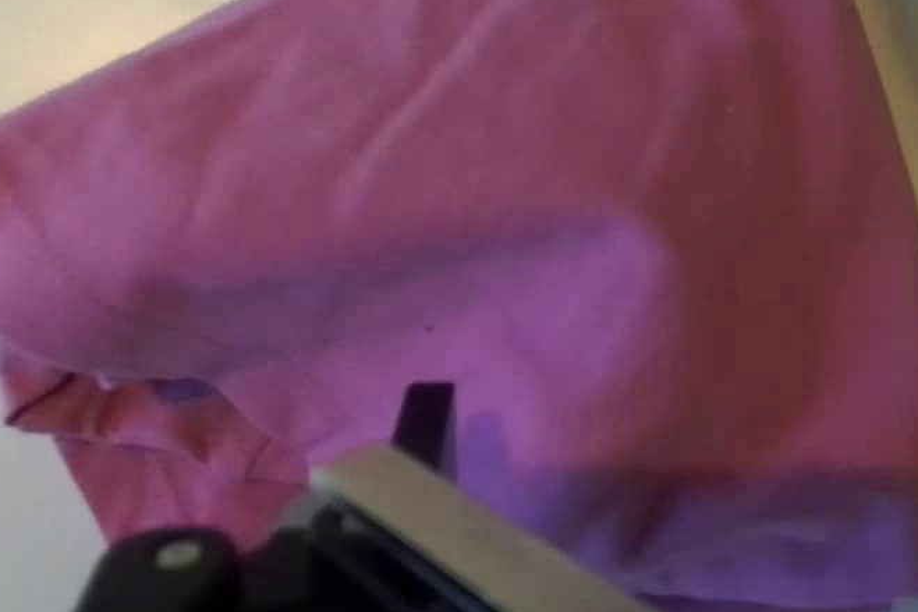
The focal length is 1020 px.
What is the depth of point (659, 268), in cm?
17.5
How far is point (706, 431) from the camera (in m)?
0.179
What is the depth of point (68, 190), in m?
0.174
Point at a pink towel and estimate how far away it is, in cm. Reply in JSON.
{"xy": [500, 165], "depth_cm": 17.7}
